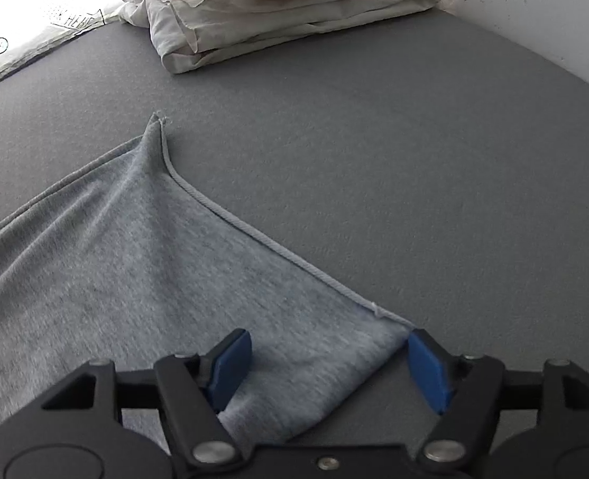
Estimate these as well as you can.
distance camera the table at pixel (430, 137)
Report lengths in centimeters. 24.6 cm
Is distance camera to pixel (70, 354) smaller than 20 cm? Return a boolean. true
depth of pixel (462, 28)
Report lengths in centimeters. 37.6 cm
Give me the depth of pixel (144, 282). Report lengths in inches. 7.3 in
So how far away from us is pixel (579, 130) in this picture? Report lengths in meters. 0.247 m
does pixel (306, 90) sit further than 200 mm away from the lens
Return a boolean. true
